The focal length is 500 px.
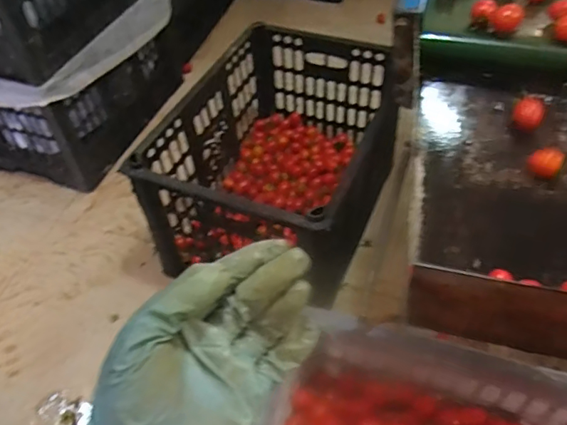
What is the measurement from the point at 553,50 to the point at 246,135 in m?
0.71

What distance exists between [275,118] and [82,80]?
0.41 meters

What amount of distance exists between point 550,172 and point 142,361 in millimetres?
421

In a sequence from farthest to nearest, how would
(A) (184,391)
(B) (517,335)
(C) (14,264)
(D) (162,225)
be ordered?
(C) (14,264), (D) (162,225), (B) (517,335), (A) (184,391)

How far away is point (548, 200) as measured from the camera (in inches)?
19.21

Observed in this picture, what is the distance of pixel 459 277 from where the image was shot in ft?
1.31

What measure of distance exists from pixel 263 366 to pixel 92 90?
0.95 m

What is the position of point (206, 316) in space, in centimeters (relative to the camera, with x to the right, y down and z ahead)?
(-4.5, 6.1, 29.2)

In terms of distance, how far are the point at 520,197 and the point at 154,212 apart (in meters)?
0.57

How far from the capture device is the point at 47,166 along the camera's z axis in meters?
1.15

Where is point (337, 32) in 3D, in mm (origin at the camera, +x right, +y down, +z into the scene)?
(184, -615, 1713)

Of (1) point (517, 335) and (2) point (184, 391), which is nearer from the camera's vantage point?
(2) point (184, 391)

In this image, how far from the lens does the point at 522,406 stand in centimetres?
54.7

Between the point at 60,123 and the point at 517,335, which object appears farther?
the point at 60,123

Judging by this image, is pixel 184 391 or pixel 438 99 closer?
pixel 184 391

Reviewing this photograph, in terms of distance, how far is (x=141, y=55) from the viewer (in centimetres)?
119.9

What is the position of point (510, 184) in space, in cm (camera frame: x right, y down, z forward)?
(22.7, -2.8, 50.1)

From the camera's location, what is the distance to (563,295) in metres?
0.39

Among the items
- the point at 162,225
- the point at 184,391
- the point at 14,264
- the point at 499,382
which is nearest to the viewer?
the point at 184,391

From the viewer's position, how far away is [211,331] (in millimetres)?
272

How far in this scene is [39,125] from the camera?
3.481ft

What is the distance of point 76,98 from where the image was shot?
1.03 m

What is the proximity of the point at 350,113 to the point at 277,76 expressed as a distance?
178 mm
